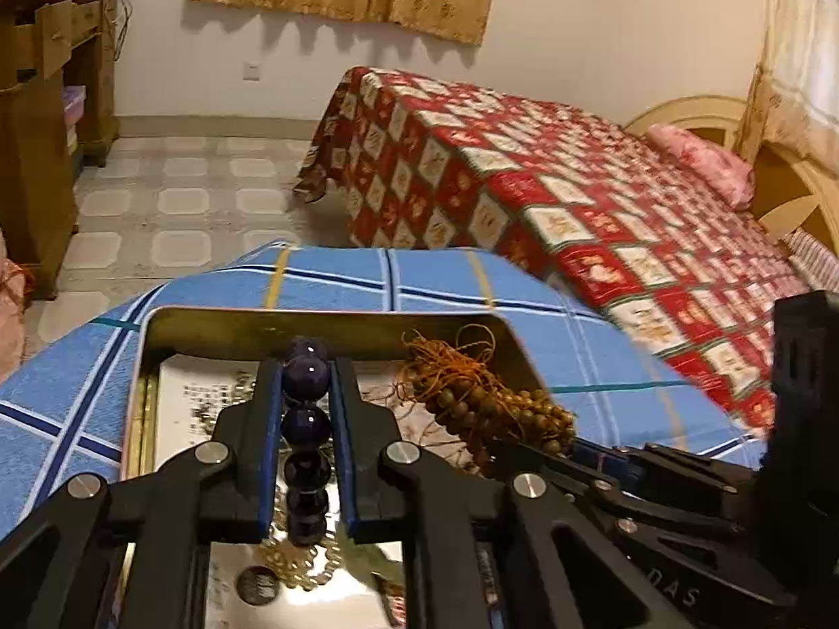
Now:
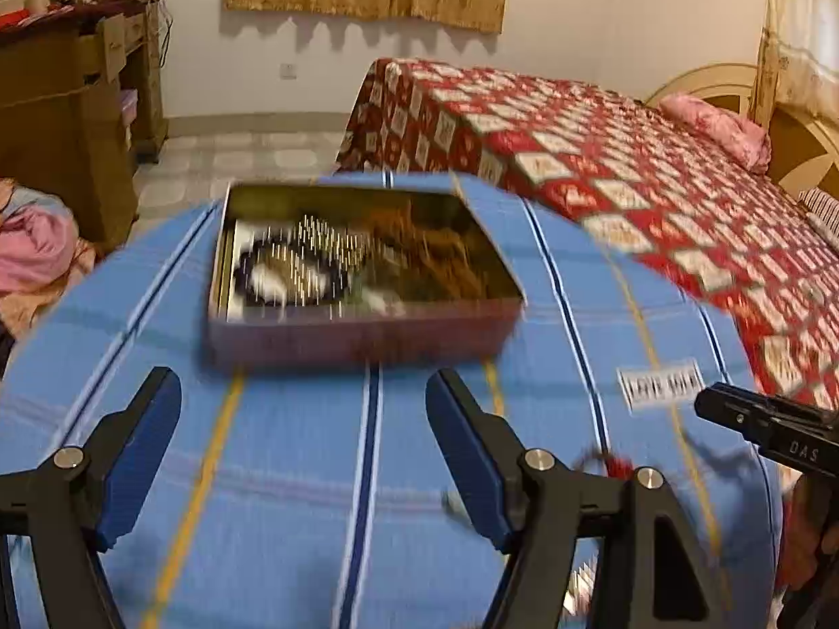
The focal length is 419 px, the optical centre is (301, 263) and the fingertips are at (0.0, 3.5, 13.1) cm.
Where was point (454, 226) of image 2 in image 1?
[492, 364]
